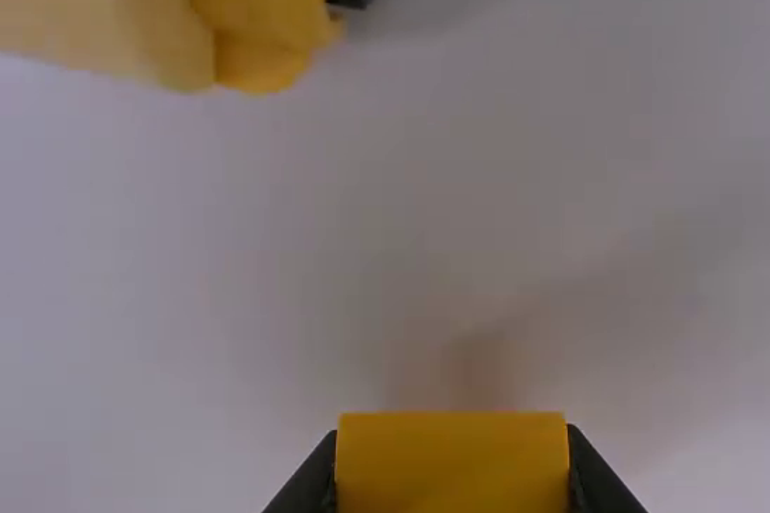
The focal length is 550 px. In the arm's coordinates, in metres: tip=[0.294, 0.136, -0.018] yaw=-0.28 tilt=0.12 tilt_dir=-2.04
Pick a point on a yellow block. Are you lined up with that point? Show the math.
Yellow block: pixel (453, 489)
Where the gripper would land: (457, 374)
Gap right in the image ≈ 0.000 m
Gap up in the image ≈ 0.016 m (measured in the arm's xy plane; from this camera angle, the point appears below the landing spot)
Image right, in the arm's axes = (cos(yaw), sin(yaw)) = (cos(-0.28), sin(-0.28)) = (0.961, -0.276)
Image up, in the arm's axes = (-sin(yaw), cos(yaw)) = (0.276, 0.961)
Move = gap right · image right + gap up · image up = 0.000 · (0.961, -0.276) + 0.016 · (0.276, 0.961) = (0.004, 0.015) m
Target = tip + move = (0.294, 0.136) + (0.004, 0.015) = (0.298, 0.151) m
Distance to move = √(0.004² + 0.015²) = 0.016 m
Lined up (within 0.02 m)? 0.016 < 0.02, so yes
